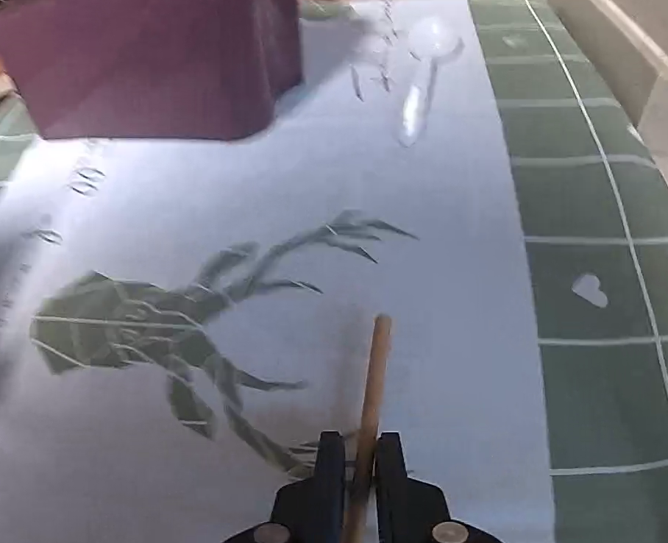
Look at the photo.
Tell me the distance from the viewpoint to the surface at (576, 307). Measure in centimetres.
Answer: Roughly 15.0 cm.
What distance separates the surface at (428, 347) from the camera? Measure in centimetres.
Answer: Roughly 14.8 cm.
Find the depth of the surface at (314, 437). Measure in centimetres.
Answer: Roughly 13.3 cm.
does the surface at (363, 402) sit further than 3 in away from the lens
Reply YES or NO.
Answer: YES.
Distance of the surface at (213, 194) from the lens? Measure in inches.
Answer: Roughly 8.0 in.
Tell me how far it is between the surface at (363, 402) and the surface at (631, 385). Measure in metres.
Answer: Roughly 0.093 m.
